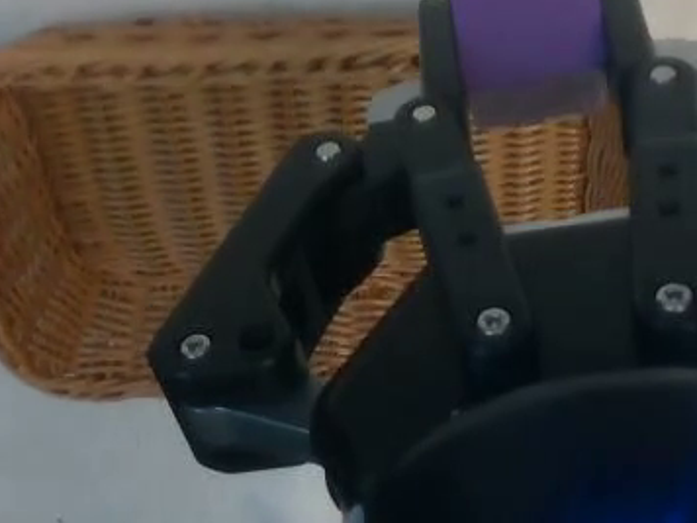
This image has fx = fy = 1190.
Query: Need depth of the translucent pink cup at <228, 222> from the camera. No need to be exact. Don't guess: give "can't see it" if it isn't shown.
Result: can't see it
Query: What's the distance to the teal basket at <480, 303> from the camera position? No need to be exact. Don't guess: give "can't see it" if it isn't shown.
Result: can't see it
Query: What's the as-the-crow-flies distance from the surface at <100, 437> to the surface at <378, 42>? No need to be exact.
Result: 34 centimetres
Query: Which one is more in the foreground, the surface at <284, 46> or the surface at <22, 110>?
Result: the surface at <284, 46>
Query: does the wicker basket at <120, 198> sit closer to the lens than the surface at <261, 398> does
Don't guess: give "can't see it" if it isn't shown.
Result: no
